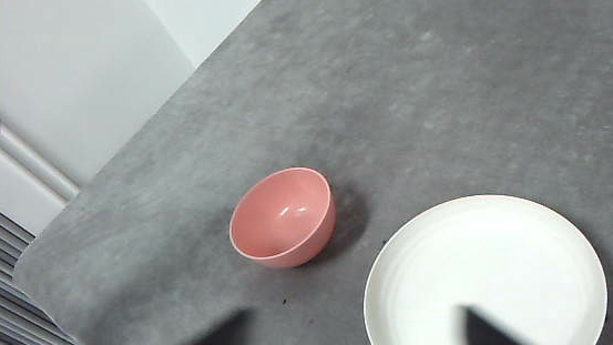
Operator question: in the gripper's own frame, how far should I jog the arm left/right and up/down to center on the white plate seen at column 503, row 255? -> Right: 13.8 cm, down: 14.1 cm
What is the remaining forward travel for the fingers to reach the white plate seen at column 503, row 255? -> Around 30.7 cm
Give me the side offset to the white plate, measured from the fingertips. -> Right: 13.8 cm
